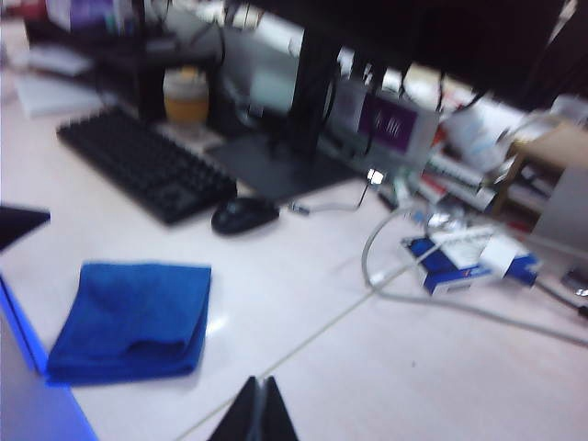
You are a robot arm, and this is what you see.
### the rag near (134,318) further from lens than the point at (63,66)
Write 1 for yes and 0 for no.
0

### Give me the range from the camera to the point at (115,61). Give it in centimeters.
83.9 cm.

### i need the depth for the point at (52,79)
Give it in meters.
1.017 m.

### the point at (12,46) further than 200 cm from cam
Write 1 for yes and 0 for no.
0

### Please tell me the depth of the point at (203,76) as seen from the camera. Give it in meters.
0.819 m.

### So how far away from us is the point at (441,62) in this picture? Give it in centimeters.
73.9 cm.

